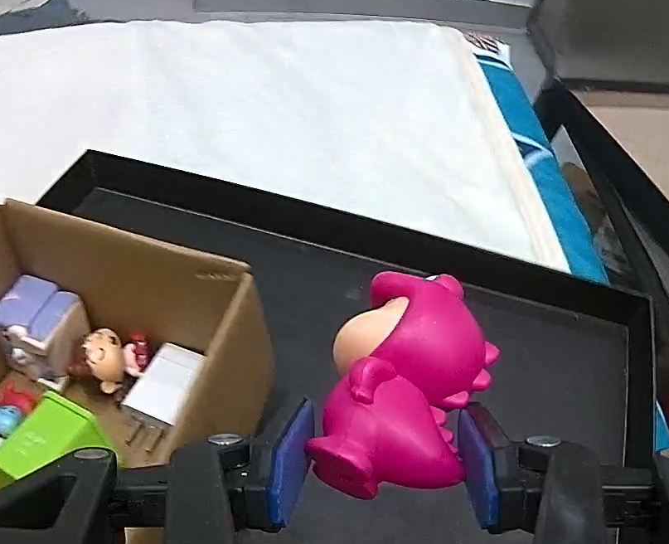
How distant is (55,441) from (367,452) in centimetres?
19.7

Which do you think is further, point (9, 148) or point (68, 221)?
point (9, 148)

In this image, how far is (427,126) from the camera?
0.523 meters

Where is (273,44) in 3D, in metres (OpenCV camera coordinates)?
(-0.065, -0.230, 0.595)

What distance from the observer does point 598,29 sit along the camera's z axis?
0.668 m

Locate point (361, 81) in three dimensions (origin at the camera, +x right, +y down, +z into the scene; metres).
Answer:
(0.023, -0.178, 0.560)

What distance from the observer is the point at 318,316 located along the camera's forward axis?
15.50 inches

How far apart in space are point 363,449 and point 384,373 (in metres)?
0.018

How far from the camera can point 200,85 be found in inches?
21.48

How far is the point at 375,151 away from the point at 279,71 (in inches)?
5.59

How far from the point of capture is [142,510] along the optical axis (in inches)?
3.58

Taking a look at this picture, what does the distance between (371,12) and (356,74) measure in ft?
3.814

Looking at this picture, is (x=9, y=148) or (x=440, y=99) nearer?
(x=9, y=148)

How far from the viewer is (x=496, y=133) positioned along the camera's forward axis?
517mm

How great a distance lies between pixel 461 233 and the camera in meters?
0.444

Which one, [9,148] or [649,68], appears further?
[649,68]

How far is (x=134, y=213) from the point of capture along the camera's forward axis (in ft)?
1.452

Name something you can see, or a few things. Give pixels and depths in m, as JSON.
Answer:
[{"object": "cardboard box", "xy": [237, 347], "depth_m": 0.267}, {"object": "black tray", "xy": [545, 381], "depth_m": 0.371}]
